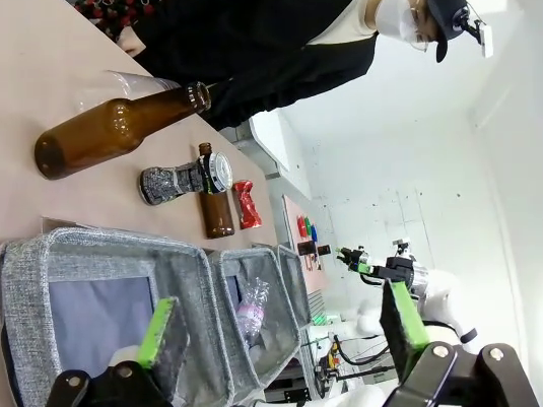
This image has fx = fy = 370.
The estimated depth of pixel <220, 236> from the camera is 71.4 centimetres.
From pixel <485, 218> to pixel <381, 173> it is 120.1 centimetres.
In this photo, of pixel <425, 110> and pixel <209, 365>, the more distant one is pixel <425, 110>.
From where the picture was taken, pixel <245, 364> is about 49.4 centimetres away.
